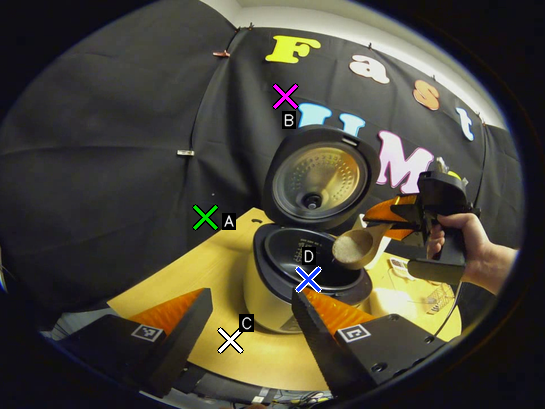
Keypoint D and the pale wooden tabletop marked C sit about 247 millimetres from each other.
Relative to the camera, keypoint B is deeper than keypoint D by 350 millimetres.
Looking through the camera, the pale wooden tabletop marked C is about 227 millimetres away.
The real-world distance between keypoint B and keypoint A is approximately 852 millimetres.
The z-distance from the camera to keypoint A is 955 millimetres.
